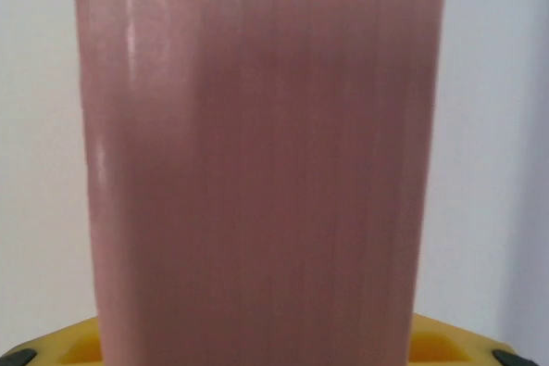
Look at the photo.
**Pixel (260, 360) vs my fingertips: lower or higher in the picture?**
lower

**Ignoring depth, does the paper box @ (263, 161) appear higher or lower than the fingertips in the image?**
higher

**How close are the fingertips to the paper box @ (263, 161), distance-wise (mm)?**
roughly 53 millimetres

